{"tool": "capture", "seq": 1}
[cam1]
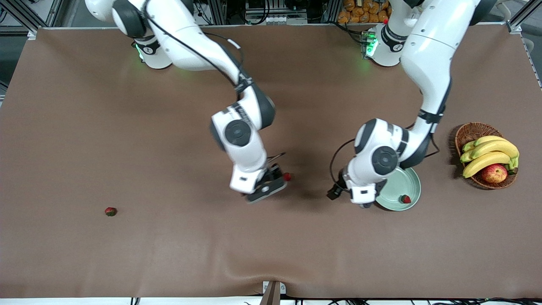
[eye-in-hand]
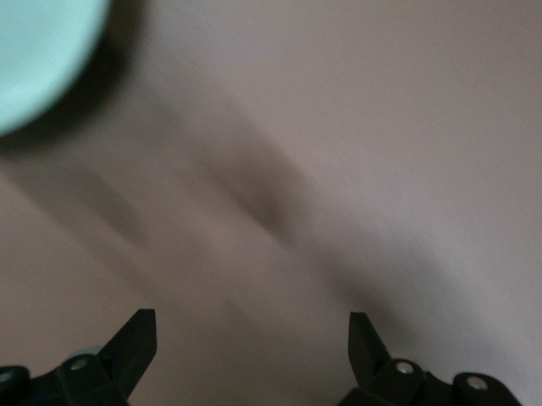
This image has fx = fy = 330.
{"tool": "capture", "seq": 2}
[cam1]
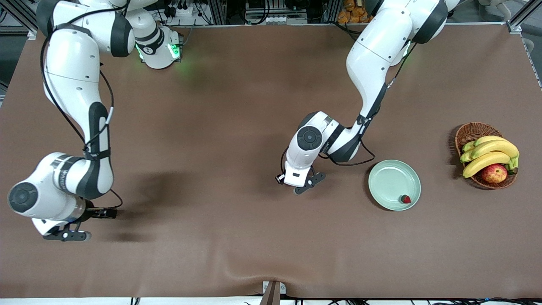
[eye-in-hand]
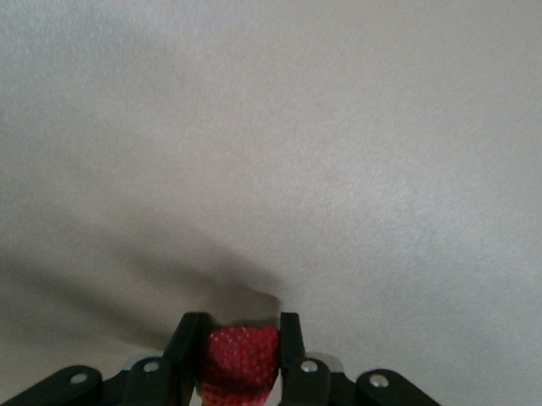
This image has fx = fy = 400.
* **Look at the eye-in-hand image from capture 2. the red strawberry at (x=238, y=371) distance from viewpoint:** 13 cm
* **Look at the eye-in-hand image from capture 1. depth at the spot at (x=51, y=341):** 23 cm
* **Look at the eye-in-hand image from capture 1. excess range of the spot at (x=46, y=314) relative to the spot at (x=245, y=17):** 5 cm
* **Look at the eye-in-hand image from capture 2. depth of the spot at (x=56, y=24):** 13 cm
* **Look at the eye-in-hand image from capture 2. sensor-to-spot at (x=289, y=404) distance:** 10 cm
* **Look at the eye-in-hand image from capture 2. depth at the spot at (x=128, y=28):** 13 cm
